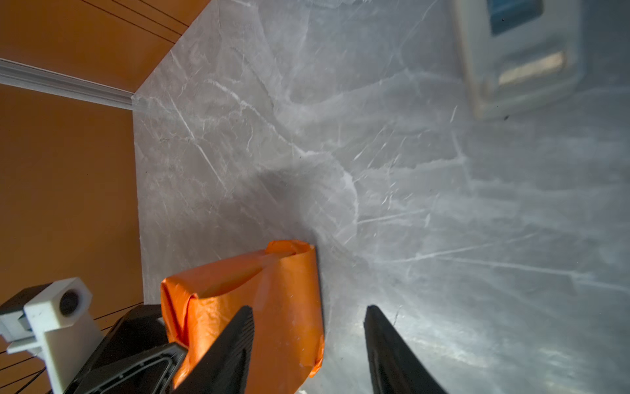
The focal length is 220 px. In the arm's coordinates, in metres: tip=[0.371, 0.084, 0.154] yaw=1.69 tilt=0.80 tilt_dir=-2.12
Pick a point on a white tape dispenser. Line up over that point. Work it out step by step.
White tape dispenser: at (517, 57)
Spot straight below the gripper: (401, 247)
Gap right in the picture ≈ 0.076 m
Gap up in the picture ≈ 0.123 m
Picture right, in the arm's axes = (cos(yaw), sin(yaw)) = (cos(1.69), sin(1.69)) = (-0.119, 0.993)
Picture up, in the arm's axes = (-sin(yaw), cos(yaw)) = (-0.993, -0.119)
Move = gap right × picture right + gap up × picture up = 0.076 × (-0.119, 0.993) + 0.123 × (-0.993, -0.119) = (-0.131, 0.061) m
Target = tip + move = (0.371, 0.084) + (-0.131, 0.061) = (0.240, 0.145) m
Distance to move = √((-0.131)² + 0.061²) = 0.145 m
Already lined up (within 0.02 m)? 0.145 ≥ 0.02, so no
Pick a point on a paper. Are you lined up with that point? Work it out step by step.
Paper: at (272, 290)
Spot straight below the gripper: (401, 247)
Gap right in the picture ≈ -0.097 m
Gap up in the picture ≈ -0.040 m
Picture right, in the arm's axes = (cos(yaw), sin(yaw)) = (cos(1.69), sin(1.69)) = (-0.119, 0.993)
Picture up, in the arm's axes = (-sin(yaw), cos(yaw)) = (-0.993, -0.119)
Move = gap right × picture right + gap up × picture up = -0.097 × (-0.119, 0.993) + (-0.040) × (-0.993, -0.119) = (0.051, -0.092) m
Target = tip + move = (0.371, 0.084) + (0.051, -0.092) = (0.422, -0.008) m
Distance to move = √(0.051² + (-0.092)²) = 0.105 m
Lined up (within 0.02 m)? 0.105 ≥ 0.02, so no
